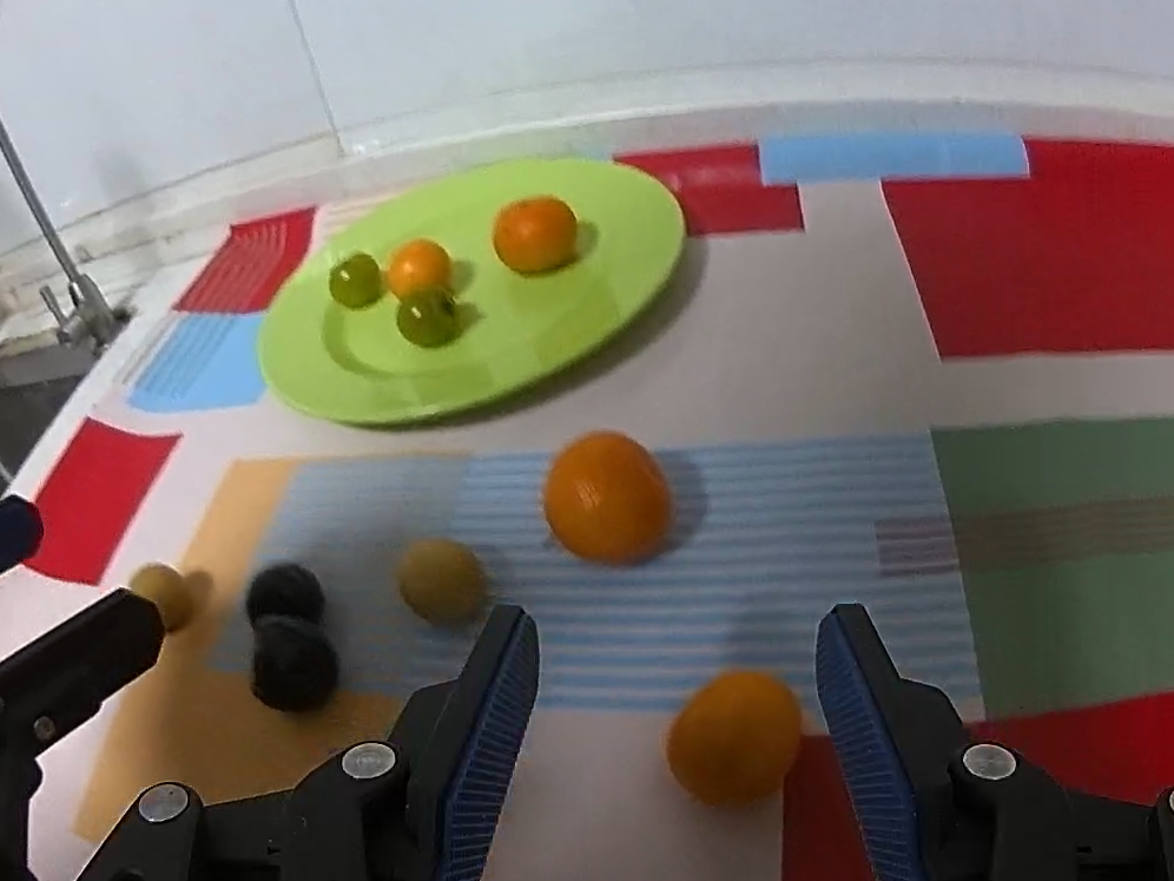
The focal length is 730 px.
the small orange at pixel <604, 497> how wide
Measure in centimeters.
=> 3.9 cm or so.
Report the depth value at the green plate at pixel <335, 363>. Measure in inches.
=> Estimated at 12.2 in.
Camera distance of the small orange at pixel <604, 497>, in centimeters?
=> Estimated at 20.6 cm.
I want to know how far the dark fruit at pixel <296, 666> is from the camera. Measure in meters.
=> Roughly 0.186 m from the viewpoint.
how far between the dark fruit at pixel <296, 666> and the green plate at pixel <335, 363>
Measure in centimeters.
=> Roughly 16.6 cm.
